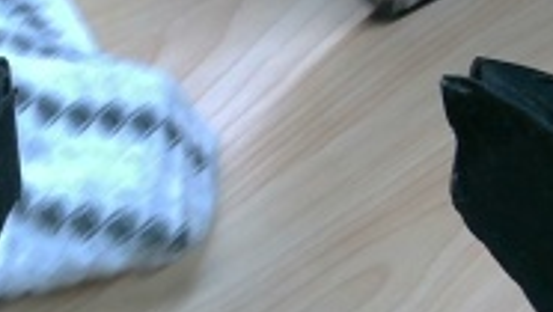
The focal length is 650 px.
Does the point at (141, 212) or the point at (126, 1) sit farther from the camera?
Answer:
The point at (126, 1).
Depth comparison between the point at (468, 25) and the point at (218, 209): which is farther?
Answer:
The point at (468, 25).
Depth to the point at (19, 13), please. Round it.
Answer:
25 cm.
Could you work out the distance between the point at (19, 13) and the point at (218, 209)? Round it.
Answer:
12 cm.
